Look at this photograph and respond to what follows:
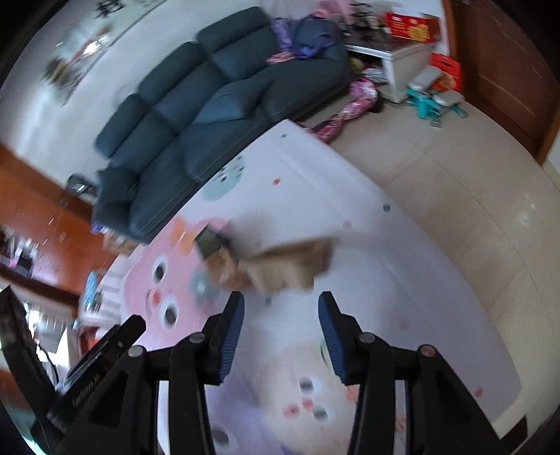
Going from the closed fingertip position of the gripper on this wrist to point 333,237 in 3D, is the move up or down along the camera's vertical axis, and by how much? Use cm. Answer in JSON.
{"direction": "up", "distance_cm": 4.1}

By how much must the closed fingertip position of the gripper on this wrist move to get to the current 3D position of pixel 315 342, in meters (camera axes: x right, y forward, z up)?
(0.040, 0.105, -0.085)

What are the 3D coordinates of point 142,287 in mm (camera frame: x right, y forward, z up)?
(-335, 431, -111)

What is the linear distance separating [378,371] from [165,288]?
43.0 cm

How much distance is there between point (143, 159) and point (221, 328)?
183.0 cm

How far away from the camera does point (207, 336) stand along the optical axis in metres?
0.08

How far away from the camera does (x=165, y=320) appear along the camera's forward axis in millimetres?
357

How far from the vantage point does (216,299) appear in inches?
12.61

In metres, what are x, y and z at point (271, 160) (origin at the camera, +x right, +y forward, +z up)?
(-0.017, 0.380, 0.150)

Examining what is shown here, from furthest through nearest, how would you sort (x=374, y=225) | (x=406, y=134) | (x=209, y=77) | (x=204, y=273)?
(x=209, y=77) → (x=406, y=134) → (x=204, y=273) → (x=374, y=225)

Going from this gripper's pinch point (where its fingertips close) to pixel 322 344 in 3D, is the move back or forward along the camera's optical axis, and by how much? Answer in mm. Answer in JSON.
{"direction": "forward", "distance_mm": 101}

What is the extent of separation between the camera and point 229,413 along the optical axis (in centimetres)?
23.6

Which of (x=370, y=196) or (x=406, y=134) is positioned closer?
(x=370, y=196)

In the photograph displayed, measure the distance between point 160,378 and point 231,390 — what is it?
24.8cm

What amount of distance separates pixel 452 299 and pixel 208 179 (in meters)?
1.33

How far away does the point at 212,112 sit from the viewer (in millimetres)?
1007

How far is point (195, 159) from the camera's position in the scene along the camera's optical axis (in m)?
1.13

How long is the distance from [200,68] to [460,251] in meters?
1.96

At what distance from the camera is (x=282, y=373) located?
23.5cm

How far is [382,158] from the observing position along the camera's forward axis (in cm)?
100.1

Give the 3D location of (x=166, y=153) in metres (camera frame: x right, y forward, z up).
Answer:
(-0.879, 1.373, 0.675)

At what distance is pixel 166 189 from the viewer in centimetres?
116.7

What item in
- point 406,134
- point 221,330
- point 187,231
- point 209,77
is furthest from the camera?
point 209,77

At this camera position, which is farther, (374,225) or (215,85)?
(215,85)

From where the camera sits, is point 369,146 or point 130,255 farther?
point 130,255

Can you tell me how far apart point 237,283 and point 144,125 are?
170.0 cm

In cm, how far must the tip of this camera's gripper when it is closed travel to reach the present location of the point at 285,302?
14.8
